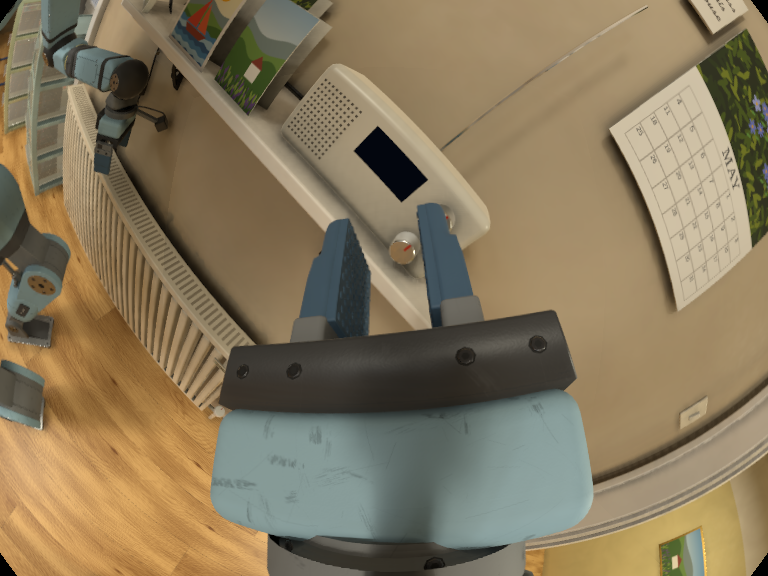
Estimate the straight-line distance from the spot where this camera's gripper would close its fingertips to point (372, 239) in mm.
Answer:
121

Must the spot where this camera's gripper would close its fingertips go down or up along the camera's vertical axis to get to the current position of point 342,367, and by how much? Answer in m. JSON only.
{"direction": "down", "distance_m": 0.041}

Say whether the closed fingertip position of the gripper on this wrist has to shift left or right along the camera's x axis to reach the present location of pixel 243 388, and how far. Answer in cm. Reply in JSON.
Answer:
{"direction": "left", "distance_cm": 4.3}

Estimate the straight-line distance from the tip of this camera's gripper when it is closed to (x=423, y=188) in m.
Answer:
0.105

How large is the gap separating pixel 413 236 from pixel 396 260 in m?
0.025

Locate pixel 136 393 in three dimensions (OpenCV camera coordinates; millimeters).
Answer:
(-937, 399, 718)

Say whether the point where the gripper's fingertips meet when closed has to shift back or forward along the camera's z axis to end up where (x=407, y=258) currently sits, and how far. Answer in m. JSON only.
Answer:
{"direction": "forward", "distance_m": 0.095}

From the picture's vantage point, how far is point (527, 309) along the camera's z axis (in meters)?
0.362

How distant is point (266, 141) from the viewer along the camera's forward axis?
0.683 feet

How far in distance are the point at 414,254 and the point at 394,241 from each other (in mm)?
19

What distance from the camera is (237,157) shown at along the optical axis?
38.3cm

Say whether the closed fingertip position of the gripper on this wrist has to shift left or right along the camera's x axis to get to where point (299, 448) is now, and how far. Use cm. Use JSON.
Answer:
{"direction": "left", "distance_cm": 2.3}

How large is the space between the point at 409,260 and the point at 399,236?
0.070ft

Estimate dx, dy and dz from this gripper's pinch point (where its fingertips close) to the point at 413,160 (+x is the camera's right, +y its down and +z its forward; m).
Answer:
(0.020, -0.079, 0.074)

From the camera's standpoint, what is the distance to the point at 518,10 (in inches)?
7.11

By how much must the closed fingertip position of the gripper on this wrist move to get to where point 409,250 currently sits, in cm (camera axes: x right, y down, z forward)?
(1.7, -0.9, 9.1)

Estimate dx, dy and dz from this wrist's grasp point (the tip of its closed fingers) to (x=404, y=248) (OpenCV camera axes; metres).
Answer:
(0.013, -0.010, 0.092)

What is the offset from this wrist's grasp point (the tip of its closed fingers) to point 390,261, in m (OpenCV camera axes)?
(0.002, -0.002, 0.121)

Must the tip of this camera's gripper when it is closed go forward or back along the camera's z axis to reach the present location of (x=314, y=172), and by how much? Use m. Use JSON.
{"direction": "forward", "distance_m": 0.108}

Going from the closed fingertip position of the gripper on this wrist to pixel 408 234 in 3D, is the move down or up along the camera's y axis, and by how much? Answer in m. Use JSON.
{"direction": "up", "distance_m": 0.023}
